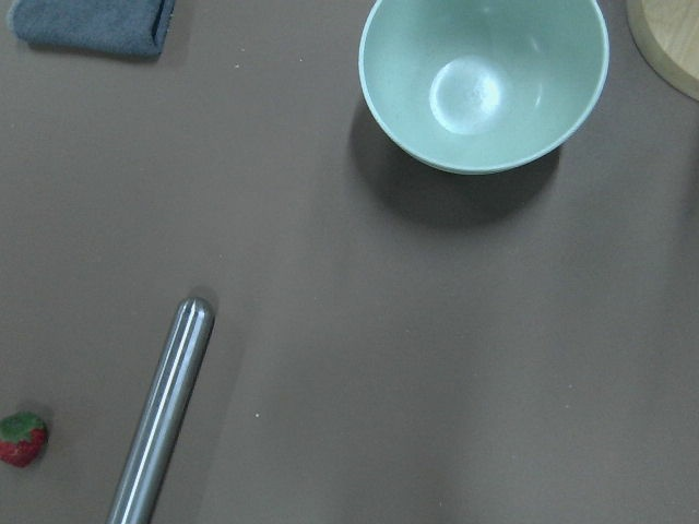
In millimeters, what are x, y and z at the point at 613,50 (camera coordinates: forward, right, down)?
(322, 168, -134)

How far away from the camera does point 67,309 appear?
35.8 cm

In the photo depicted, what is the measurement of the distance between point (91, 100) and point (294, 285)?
0.210 metres

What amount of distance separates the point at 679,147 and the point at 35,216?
440 millimetres

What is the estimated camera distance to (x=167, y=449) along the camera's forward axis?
12.77 inches

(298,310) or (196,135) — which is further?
(196,135)

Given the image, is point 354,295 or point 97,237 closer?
point 354,295

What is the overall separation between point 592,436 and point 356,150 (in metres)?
0.229

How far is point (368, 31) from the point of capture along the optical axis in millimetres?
287

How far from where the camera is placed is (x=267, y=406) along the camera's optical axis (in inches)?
12.94

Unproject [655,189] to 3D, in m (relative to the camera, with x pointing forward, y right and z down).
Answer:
(0.308, 0.186, -0.043)

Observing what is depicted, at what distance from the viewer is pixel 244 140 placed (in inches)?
13.89

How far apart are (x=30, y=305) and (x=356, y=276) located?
238 mm

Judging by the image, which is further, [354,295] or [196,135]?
[196,135]

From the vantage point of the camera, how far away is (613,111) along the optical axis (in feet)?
1.041

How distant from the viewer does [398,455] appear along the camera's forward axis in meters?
0.313

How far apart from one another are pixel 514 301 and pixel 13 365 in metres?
0.349

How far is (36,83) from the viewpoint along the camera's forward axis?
38.5 cm

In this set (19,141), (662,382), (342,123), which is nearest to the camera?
(662,382)

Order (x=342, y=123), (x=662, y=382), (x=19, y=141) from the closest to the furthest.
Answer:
(x=662, y=382), (x=342, y=123), (x=19, y=141)

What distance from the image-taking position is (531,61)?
0.315 m

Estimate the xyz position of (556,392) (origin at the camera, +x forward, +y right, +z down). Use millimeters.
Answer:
(303, 123, 79)

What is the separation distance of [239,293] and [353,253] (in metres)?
0.081
